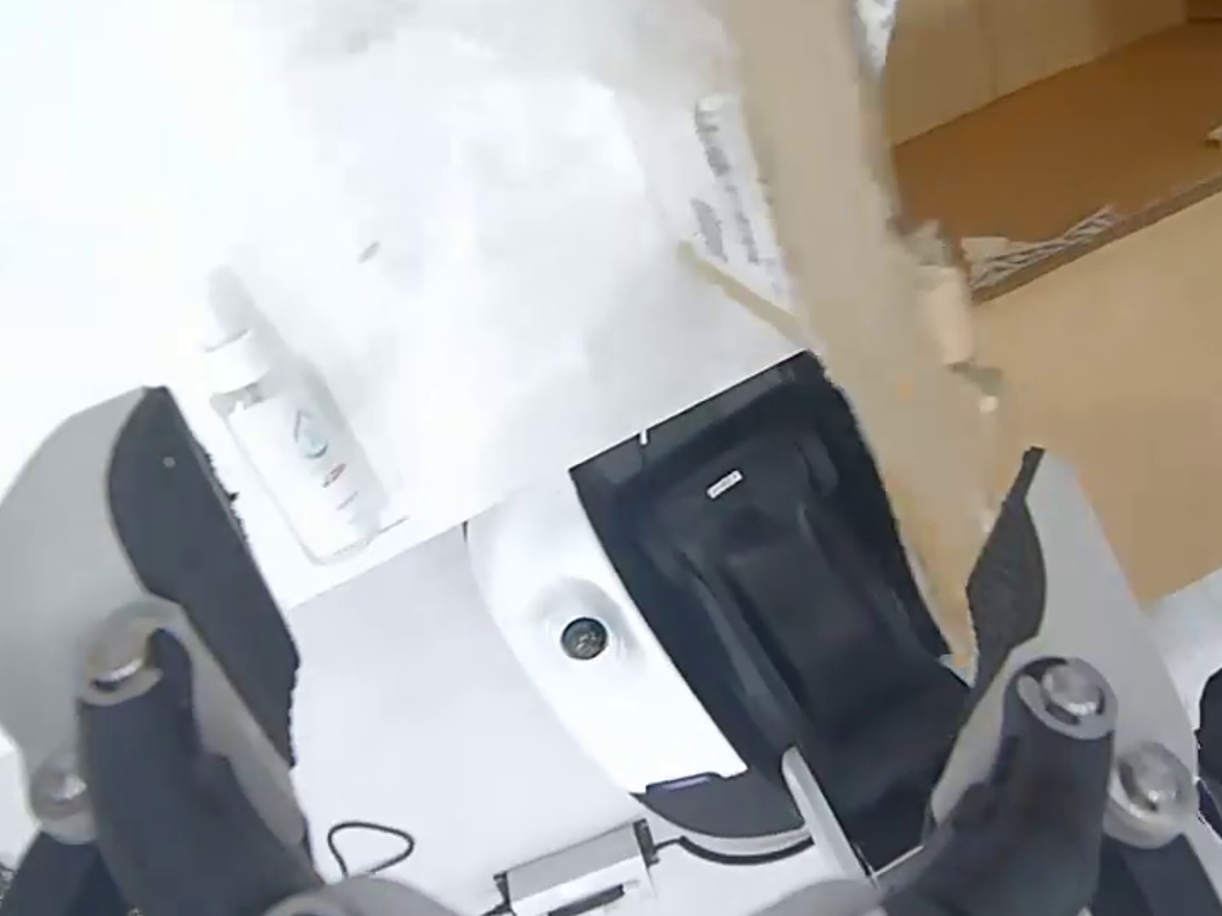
For someone facing the lens head-on, which arm, left or right, would have to reach across their body to touch the bottle at (281, 418)?
A) right
B) left
B)
If I push the bottle at (281, 418) from its left side, will it move away from the centre or toward the centre of the photo?
A) toward the centre
B) away from the centre
A)
